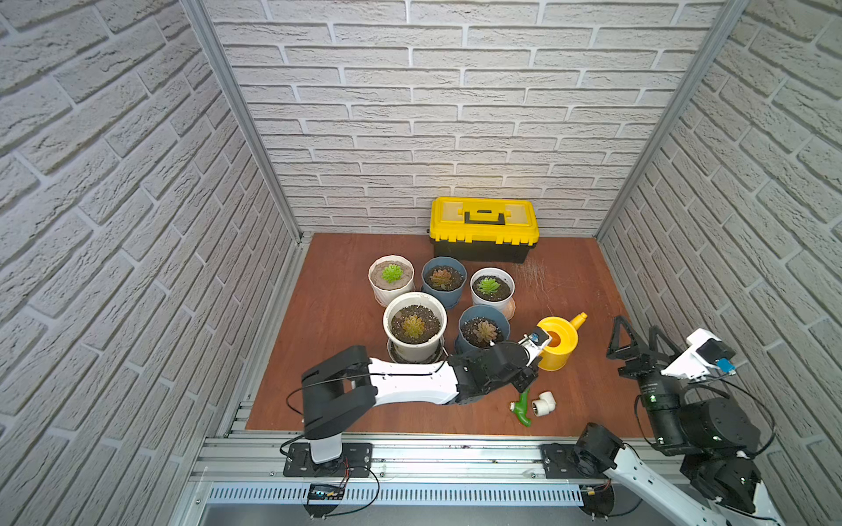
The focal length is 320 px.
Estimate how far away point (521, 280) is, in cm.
109.8
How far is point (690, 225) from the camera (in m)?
0.831
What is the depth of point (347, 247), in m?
1.186
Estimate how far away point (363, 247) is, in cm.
119.2
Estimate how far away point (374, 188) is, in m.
1.101
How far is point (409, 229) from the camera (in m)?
1.248
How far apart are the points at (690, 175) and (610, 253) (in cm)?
41.4
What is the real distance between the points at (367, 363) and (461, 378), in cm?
19.3
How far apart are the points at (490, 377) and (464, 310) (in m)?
0.297
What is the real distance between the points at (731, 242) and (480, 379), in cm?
64.9
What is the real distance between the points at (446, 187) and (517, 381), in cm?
68.8
